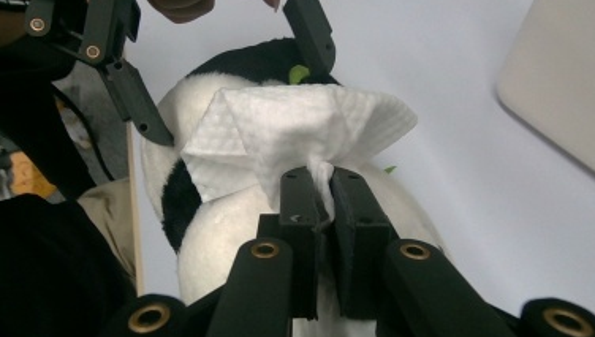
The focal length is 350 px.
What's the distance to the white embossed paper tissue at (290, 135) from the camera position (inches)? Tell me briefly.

Around 3.9 in.

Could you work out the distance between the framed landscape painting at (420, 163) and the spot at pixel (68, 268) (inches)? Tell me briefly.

I don't see a framed landscape painting.

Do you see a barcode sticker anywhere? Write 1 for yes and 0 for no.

0

